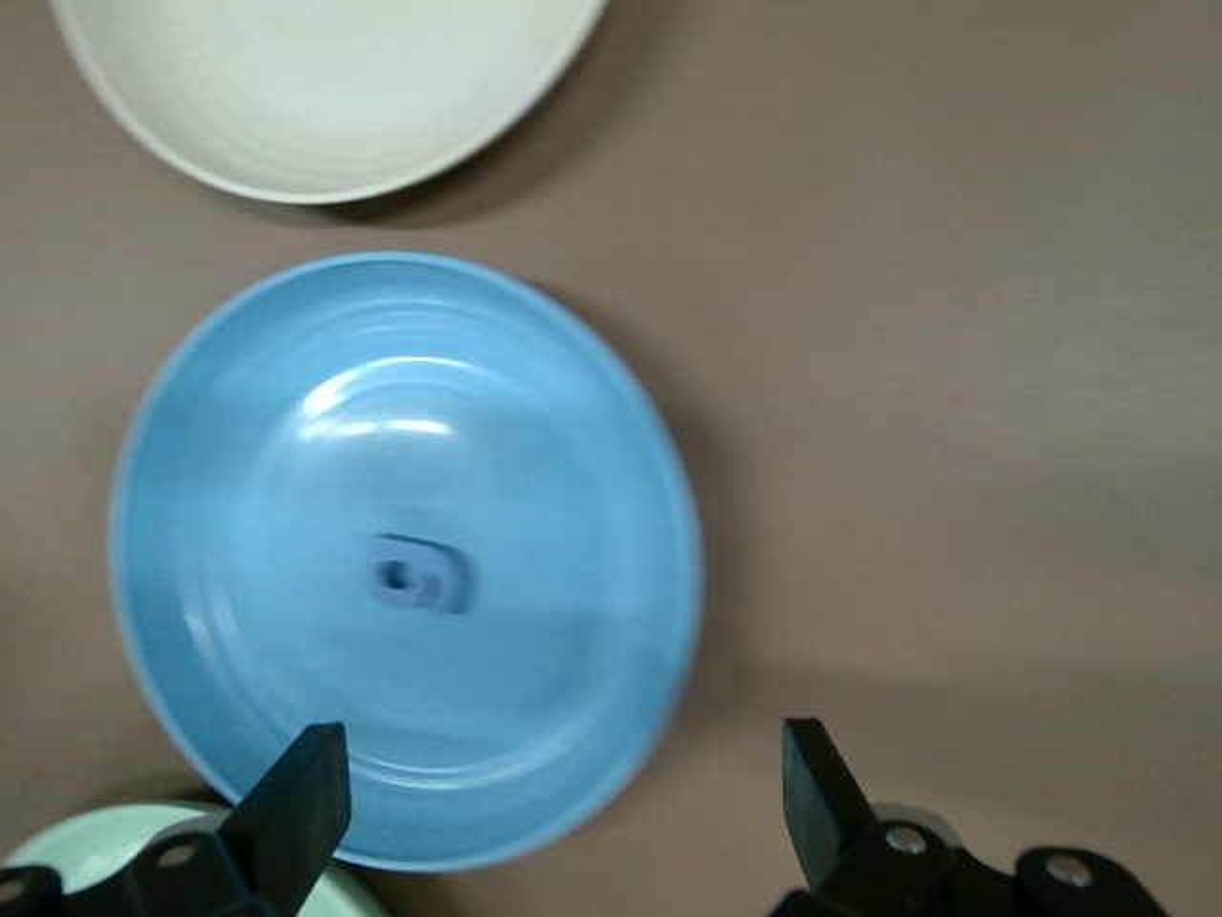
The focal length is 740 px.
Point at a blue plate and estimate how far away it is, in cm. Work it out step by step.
Location: (571, 480)
Edge pixels: (140, 415), (676, 702)
Size in the image = sqrt((676 - 140)^2 + (702 - 415)^2) = 608 px
Physical size ≈ 19.9 cm
Distance = focal length * physical size / size in the image = 740 * 19.9 / 608 = 24.2 cm
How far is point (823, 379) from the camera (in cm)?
23.0
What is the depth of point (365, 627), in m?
0.26
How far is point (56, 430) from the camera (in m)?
0.29
